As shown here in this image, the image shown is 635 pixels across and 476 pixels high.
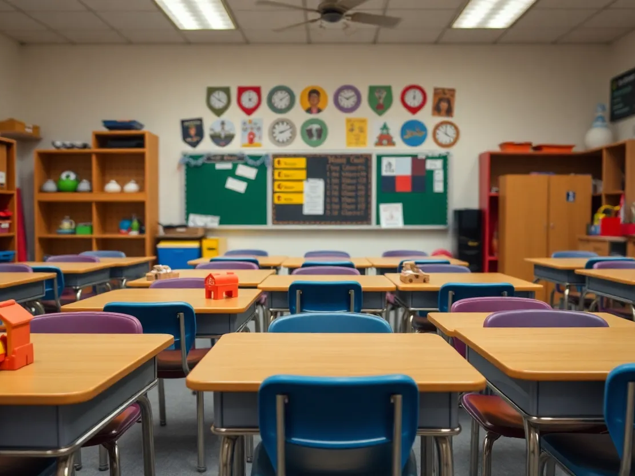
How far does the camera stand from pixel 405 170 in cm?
663

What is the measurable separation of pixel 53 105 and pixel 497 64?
6.09m

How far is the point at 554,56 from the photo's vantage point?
22.0 feet

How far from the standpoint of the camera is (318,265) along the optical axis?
169 inches

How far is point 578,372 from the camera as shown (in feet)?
4.16

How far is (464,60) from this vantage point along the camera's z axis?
668 centimetres

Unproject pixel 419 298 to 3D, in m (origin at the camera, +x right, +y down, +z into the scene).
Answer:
(0.64, 0.38, 3.10)

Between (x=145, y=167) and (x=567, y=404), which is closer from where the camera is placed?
(x=567, y=404)

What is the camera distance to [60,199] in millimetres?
6245

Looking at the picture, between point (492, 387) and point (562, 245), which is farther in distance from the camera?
point (562, 245)

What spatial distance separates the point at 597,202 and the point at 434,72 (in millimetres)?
2726

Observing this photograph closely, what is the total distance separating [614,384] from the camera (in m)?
1.21

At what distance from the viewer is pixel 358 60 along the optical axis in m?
6.69

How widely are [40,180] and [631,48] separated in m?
7.68

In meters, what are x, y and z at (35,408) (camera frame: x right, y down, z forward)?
(-0.66, 0.40, 1.15)

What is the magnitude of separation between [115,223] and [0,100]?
208 centimetres

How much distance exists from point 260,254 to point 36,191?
3135 mm

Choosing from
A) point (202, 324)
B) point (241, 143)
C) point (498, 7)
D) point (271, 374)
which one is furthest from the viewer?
point (241, 143)

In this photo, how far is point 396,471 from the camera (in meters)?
1.16

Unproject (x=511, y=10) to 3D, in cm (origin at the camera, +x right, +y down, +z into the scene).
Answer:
(223, -262, 568)

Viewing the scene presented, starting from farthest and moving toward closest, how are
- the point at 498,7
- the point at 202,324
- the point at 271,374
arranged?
the point at 498,7 → the point at 202,324 → the point at 271,374

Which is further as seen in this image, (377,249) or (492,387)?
(377,249)

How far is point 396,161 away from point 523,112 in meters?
1.86
